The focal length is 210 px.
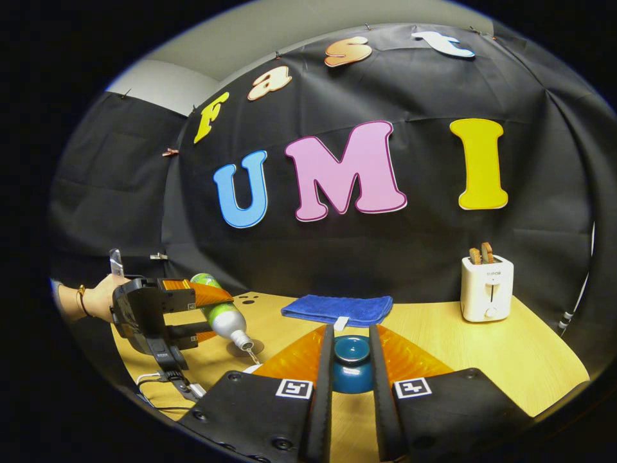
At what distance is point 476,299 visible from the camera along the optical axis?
337 millimetres

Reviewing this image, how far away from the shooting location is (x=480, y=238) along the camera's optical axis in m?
0.45

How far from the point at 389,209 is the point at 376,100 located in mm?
445

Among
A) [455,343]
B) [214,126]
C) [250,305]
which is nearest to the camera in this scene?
[455,343]

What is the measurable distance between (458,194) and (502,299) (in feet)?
1.16

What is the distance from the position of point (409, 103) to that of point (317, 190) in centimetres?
47.2

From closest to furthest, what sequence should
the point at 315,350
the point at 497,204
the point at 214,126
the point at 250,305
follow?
1. the point at 315,350
2. the point at 497,204
3. the point at 250,305
4. the point at 214,126

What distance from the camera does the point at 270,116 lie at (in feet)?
2.62

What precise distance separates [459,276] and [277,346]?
0.60 m

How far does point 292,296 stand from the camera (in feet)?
2.85

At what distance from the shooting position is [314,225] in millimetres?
742

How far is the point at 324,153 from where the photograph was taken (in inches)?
26.67

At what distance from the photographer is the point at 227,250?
1.00 meters

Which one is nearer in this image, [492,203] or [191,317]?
[492,203]

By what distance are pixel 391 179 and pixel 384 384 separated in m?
0.61

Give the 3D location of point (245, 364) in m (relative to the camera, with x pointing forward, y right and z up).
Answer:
(0.364, -0.165, -0.336)

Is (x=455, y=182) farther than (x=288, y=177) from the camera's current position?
No

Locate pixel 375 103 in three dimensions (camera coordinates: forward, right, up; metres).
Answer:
(0.555, 0.200, 0.507)

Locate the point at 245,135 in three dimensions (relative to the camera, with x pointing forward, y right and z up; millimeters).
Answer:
(877, -330, 523)

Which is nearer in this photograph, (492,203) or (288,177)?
(492,203)

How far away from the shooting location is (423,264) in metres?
0.57

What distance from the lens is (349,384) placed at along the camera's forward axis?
84mm

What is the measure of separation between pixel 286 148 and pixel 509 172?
791 mm
